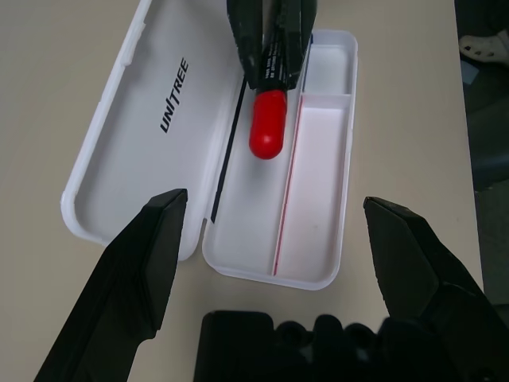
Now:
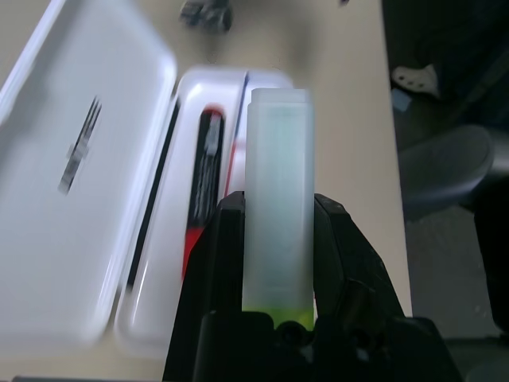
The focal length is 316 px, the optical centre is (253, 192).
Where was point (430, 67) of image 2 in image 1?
[503, 32]
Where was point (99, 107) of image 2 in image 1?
[186, 66]
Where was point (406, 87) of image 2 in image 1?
[472, 57]
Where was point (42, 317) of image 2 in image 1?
hidden
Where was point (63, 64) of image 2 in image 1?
[161, 27]
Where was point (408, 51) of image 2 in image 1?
[476, 17]
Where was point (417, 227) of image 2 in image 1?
[483, 207]
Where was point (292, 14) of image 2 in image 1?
out of view
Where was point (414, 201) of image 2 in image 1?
[480, 164]
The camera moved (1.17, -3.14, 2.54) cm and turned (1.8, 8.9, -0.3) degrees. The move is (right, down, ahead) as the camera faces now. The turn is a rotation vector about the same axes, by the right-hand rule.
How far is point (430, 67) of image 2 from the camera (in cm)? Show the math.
In image 1: (503, 32)
Lens distortion: small
With the camera's turn undone = (503, 32) rotated by (-1.8, -8.9, 0.3) degrees = (429, 60)
Disparity in y = 60 - 67 = -7 px, too small to triangulate
Estimated depth ≈ 117.6 cm
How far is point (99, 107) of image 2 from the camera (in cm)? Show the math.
In image 1: (186, 66)
Lens distortion: small
With the camera's turn undone = (186, 66) rotated by (-1.8, -8.9, 0.3) degrees = (134, 71)
Disparity in y = 71 - 107 = -36 px
Pixels from centre = 71 - 192 = -121 px
Depth = (focal length × move down - pixels from centre × move ahead) / disparity = (316 × (-3.14) - (-121) × 2.54) / (-36) = (-992.24 - (-307.34)) / (-36) = -684.9 / (-36) = 19.0 cm
